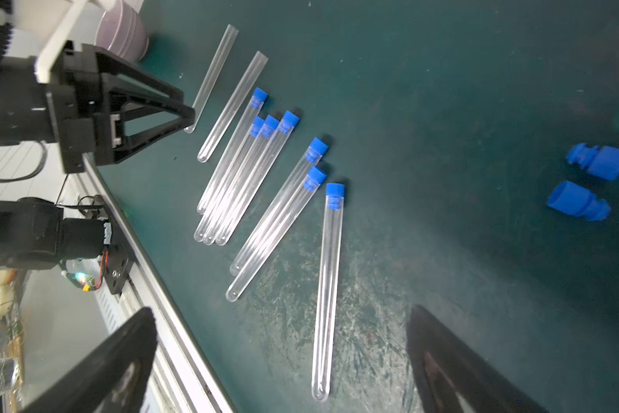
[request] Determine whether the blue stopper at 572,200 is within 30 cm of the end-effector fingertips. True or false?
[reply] true
